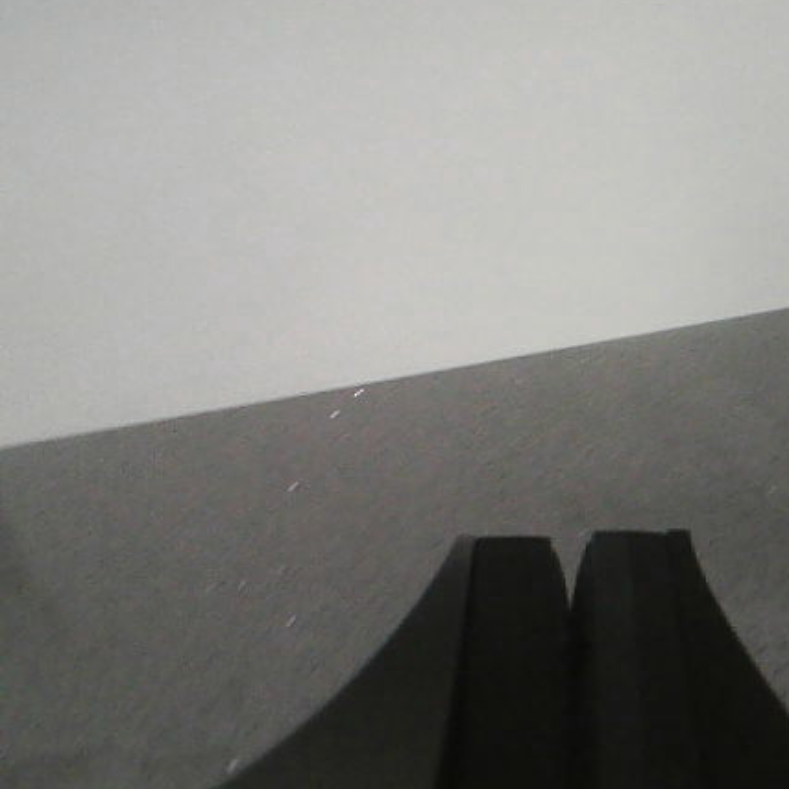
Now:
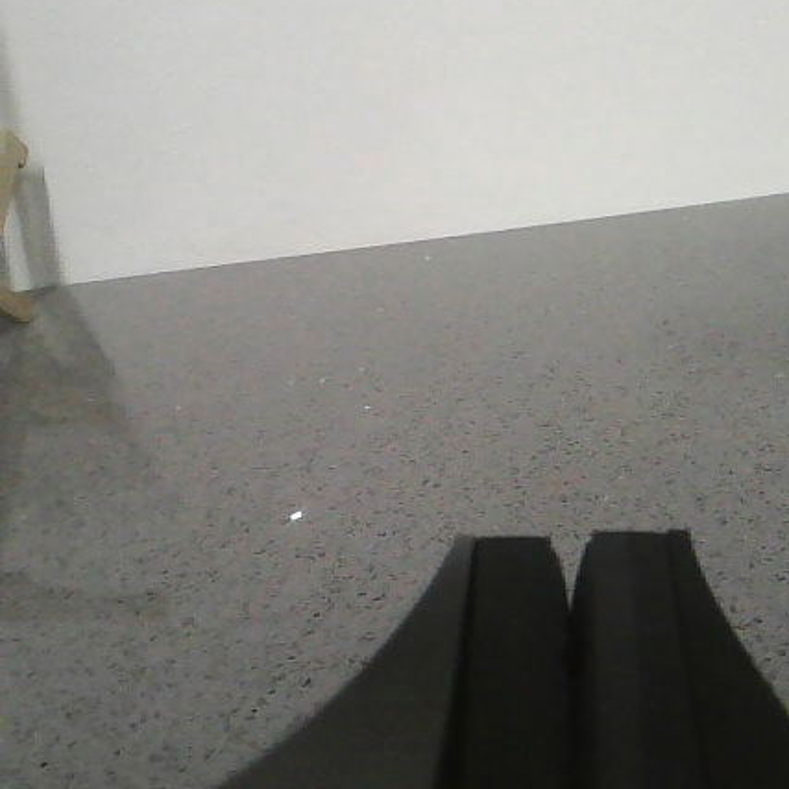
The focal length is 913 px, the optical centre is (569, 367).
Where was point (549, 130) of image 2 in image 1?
[448, 280]
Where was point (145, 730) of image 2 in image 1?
out of view
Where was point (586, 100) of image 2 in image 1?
[482, 251]
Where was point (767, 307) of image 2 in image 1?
[668, 480]
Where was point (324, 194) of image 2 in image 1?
[222, 351]
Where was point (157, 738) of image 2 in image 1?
out of view
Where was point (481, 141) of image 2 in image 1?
[381, 293]
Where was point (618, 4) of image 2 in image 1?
[508, 164]
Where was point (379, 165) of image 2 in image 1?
[278, 320]
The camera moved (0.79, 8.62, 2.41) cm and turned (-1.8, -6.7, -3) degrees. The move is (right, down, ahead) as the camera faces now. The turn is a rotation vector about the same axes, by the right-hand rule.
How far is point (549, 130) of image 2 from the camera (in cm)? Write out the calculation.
In image 1: (448, 280)
Lens distortion: small
Without the rotation = (448, 280) rotated by (1.8, 6.7, 3) degrees = (561, 248)
Disparity in y = 248 - 130 = 118 px
Pixels from centre = 248 - 367 = -119 px
Depth = (focal length * move down - pixels from centre * move ahead) / disparity = (913 * 8.62 - (-119) * 2.41) / 118 = (7870.06 - (-286.79)) / 118 = 8156.85 / 118 = 69.1 cm
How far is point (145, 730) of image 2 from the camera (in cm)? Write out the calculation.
In image 1: out of view, so can't triangulate
Estimated depth ≈ 25.7 cm
